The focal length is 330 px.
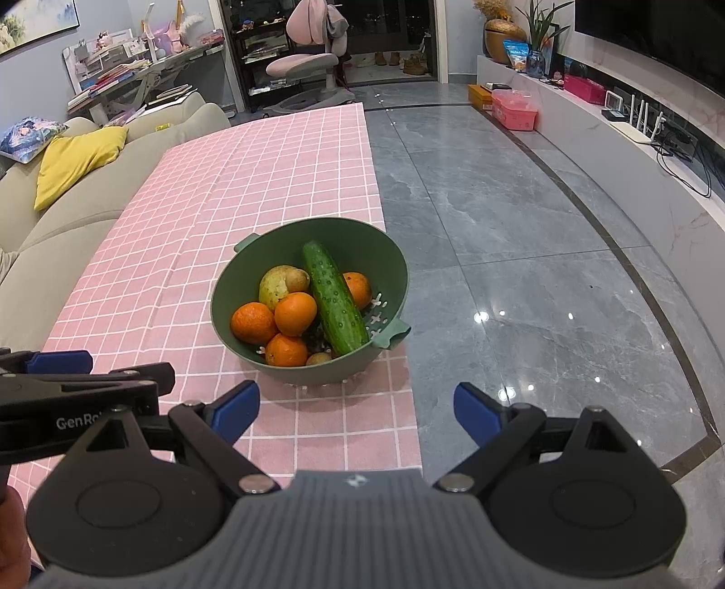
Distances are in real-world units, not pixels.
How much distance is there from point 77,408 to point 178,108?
164.0 centimetres

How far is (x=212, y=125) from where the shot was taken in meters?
1.331

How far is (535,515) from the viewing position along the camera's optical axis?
4.5 cm

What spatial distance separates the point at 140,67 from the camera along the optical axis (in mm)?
1175

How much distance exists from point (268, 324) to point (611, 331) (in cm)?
92.1

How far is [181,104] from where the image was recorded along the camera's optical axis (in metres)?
1.226

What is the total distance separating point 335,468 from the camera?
28.4cm

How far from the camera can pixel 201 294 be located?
0.449 m

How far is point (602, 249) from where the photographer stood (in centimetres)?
97.1

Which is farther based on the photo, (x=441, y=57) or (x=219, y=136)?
(x=441, y=57)

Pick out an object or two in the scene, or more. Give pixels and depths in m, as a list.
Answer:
- grey marble floor (521, 253): 0.998 m

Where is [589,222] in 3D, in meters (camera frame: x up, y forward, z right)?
(0.317, 1.066, 0.898)

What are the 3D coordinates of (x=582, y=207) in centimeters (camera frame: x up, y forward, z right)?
(39.9, 113.1, 91.8)

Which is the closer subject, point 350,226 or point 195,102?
point 350,226

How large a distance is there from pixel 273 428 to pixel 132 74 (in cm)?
187.6

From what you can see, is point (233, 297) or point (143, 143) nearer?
point (233, 297)

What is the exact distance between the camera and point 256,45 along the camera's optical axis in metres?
2.078

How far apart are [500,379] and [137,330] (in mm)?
748
